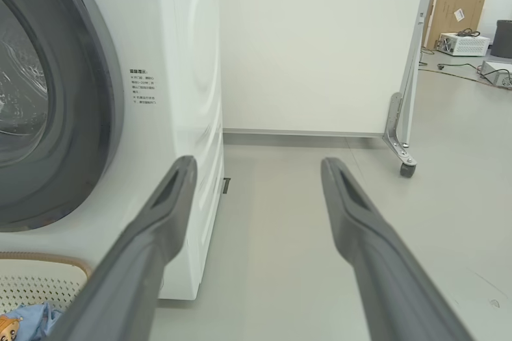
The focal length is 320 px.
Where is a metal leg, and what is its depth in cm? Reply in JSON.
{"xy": [410, 164], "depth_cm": 96.9}
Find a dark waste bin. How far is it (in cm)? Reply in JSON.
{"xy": [511, 32], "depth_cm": 233.7}
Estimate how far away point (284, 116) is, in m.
1.078
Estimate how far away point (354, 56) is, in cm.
97.6
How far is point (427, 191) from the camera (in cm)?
92.9
